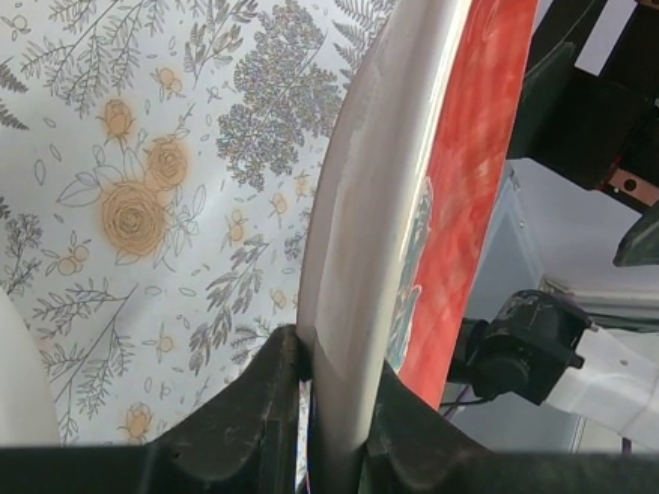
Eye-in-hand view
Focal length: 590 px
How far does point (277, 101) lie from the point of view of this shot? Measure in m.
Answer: Looks like 0.430 metres.
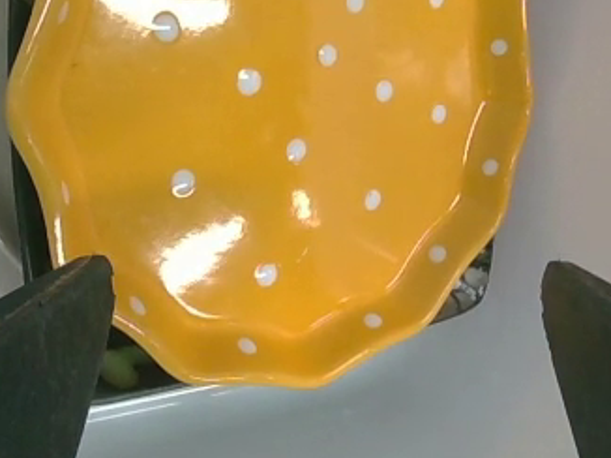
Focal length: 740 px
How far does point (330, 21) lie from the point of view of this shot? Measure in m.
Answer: Looks like 0.245 metres.
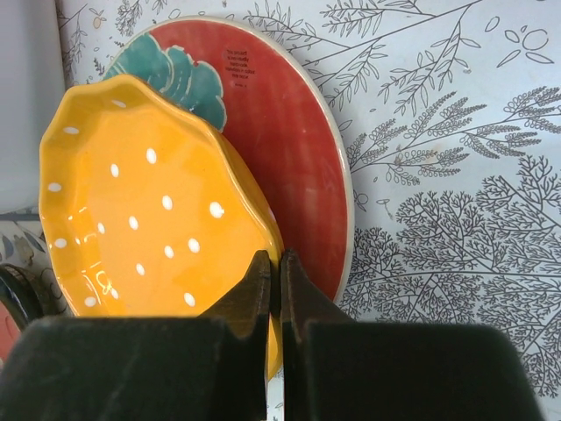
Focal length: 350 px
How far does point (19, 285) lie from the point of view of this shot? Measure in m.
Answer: Looks like 0.312 metres.
